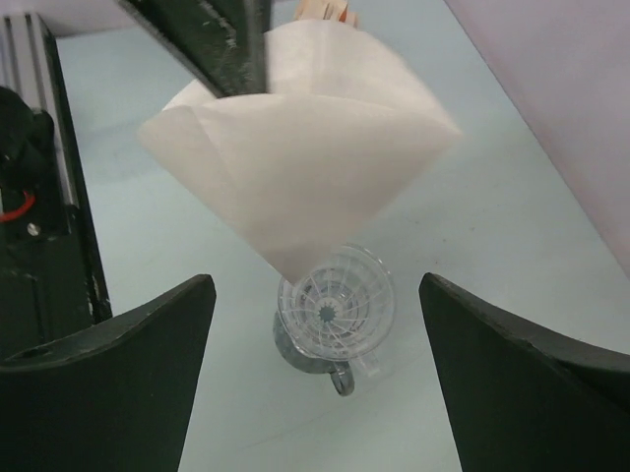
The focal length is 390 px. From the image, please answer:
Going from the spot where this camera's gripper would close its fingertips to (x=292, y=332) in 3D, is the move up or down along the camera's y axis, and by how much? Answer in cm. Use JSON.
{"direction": "down", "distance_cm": 6.6}

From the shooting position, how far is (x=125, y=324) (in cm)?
9.4

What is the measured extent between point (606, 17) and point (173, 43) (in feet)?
1.982

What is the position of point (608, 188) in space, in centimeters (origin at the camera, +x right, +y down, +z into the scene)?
(43.1, -7.5, 56.7)

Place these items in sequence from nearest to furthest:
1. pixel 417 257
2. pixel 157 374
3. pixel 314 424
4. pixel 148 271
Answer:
pixel 157 374
pixel 314 424
pixel 148 271
pixel 417 257

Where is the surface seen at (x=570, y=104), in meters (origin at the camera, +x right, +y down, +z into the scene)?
(0.387, -0.206, 0.586)

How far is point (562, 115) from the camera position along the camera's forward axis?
60.3 cm

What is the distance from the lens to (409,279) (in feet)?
1.760

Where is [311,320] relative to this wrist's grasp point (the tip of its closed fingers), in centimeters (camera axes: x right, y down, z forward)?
(-0.6, 6.2, 22.4)

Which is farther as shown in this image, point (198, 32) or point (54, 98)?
point (54, 98)

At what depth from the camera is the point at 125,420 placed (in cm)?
8.2

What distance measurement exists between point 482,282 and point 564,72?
1.145 ft

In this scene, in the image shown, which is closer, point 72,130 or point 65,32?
point 72,130

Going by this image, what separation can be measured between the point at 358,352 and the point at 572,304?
0.397 metres

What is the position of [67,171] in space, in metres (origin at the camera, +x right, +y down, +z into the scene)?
(-0.354, -0.094, 0.536)

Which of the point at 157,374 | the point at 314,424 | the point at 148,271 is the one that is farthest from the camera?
the point at 148,271

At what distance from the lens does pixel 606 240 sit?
0.590 m

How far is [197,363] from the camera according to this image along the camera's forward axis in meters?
0.129

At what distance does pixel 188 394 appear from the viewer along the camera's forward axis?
120mm

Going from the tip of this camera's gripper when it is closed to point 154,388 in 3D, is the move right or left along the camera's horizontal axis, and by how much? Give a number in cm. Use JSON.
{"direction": "left", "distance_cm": 4.0}

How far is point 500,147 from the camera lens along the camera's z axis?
0.638m

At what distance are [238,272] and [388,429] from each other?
27.1 centimetres

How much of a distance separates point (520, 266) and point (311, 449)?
0.383 m

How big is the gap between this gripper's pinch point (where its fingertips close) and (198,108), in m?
0.079

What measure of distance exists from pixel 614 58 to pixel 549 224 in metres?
0.238

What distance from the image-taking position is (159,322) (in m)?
0.100

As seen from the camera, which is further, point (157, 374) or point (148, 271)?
point (148, 271)
